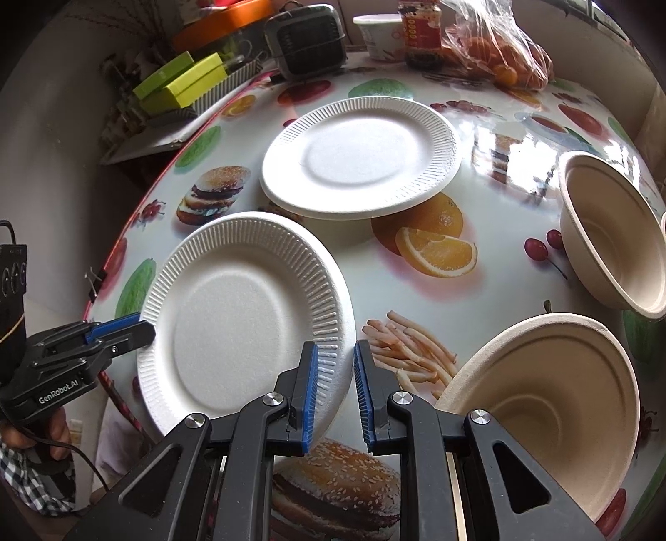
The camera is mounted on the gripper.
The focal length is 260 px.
[request] Estimate how far from the lens the spot at (274, 127) is. A rough figure will do.
[reply] Approximately 27cm.
[request] is the spot at (164, 349) closer than 8cm to the camera
(Y/N)
[reply] N
[request] Which is closer to the camera if you compare the spot at (512, 404) and the spot at (532, 296)?
[reply] Should be the spot at (512, 404).
[request] What distance separates the spot at (527, 296) from the camera? A rough figure will do.
[reply] Approximately 13cm.
[request] Compute the depth of the spot at (313, 288) in camera coordinates. A rough figure will do.
[reply] About 14cm from the camera.
[request] Camera-to-spot at (418, 366) range? A rough figure will do.
[reply] 13cm, roughly.
